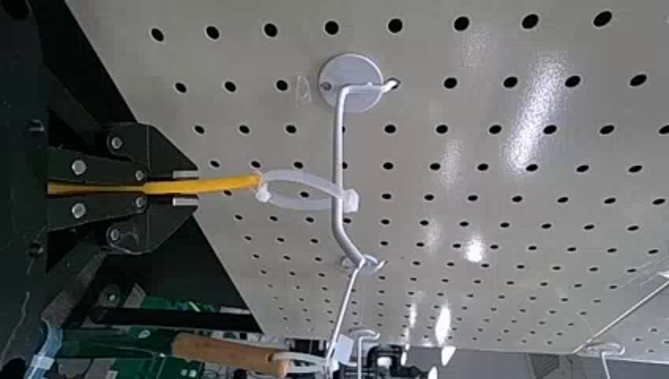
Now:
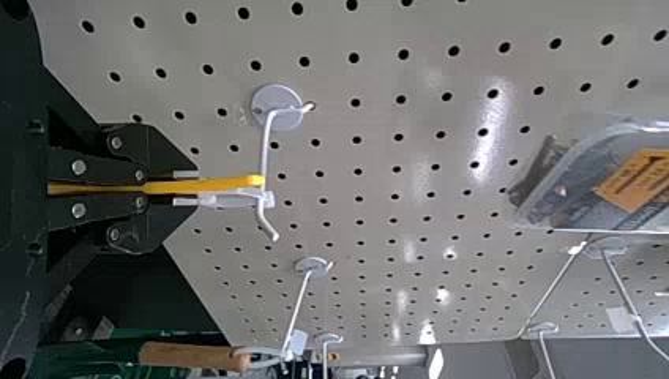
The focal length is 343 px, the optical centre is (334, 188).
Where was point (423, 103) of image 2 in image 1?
[539, 88]
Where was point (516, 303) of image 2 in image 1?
[582, 321]
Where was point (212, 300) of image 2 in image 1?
[247, 287]
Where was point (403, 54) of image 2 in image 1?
[529, 21]
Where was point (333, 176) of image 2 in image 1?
[404, 169]
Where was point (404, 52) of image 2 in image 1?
[532, 19]
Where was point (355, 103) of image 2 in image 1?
[450, 83]
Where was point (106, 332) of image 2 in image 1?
[138, 299]
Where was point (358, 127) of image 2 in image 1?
[448, 113]
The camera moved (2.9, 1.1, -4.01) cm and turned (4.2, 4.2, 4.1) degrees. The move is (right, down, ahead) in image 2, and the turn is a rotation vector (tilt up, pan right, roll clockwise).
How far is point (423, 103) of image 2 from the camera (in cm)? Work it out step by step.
Same point in image 1: (539, 88)
Lens distortion: small
Without the rotation = (539, 88) rotated by (-4.2, -4.2, -4.1) degrees = (497, 105)
Parallax in x = 497 - 423 = 74 px
Pixels from centre = 497 - 334 = 163 px
Depth = (focal length · move right - pixels from centre · move ahead) / parallax = (343 · 2.9 - 163 · (-4.01)) / 74 = (994.7 - (-653.63)) / 74 = 1648.33 / 74 = 22.3 cm
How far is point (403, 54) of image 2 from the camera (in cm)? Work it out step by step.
Same point in image 1: (529, 21)
Lens distortion: small
Without the rotation = (529, 21) rotated by (-4.2, -4.2, -4.1) degrees = (481, 45)
Parallax in x = 481 - 403 = 78 px
Pixels from centre = 481 - 334 = 147 px
Depth = (focal length · move right - pixels from centre · move ahead) / parallax = (343 · 2.9 - 147 · (-4.01)) / 78 = (994.7 - (-589.47)) / 78 = 1584.17 / 78 = 20.3 cm
